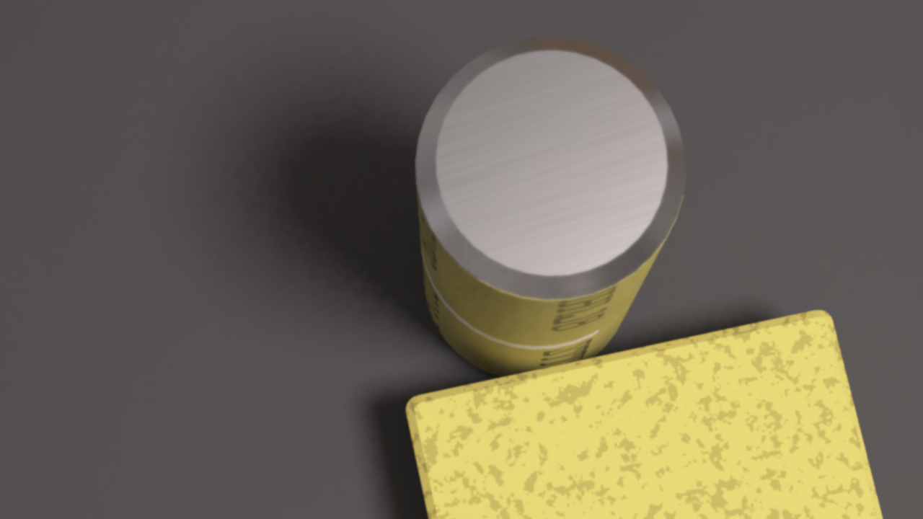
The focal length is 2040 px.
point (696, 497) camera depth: 19.0 inches
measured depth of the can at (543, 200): 15.5 inches
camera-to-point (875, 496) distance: 19.0 inches
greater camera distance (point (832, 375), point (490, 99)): point (832, 375)
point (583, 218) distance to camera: 15.5 inches
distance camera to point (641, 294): 20.7 inches
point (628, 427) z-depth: 19.1 inches
